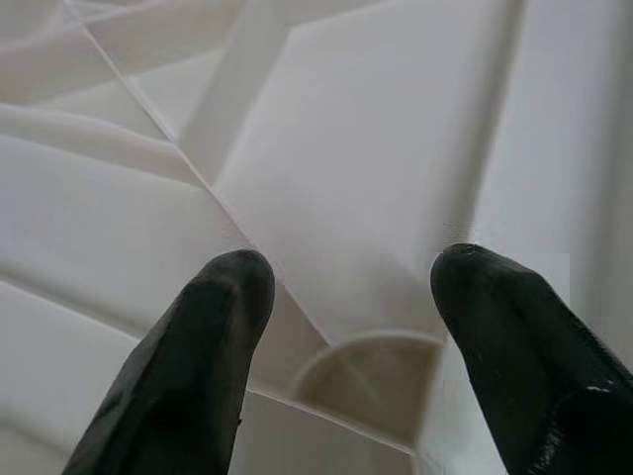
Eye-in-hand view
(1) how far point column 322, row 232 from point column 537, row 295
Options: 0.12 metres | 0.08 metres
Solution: 0.08 metres
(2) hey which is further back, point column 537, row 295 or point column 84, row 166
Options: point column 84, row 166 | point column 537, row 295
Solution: point column 84, row 166
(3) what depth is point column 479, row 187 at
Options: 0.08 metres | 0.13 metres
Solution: 0.13 metres
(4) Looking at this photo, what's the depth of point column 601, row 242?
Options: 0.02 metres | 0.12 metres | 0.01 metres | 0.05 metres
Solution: 0.12 metres
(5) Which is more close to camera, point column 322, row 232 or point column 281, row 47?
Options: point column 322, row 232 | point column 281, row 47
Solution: point column 322, row 232
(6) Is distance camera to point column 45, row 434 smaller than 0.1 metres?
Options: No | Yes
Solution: No
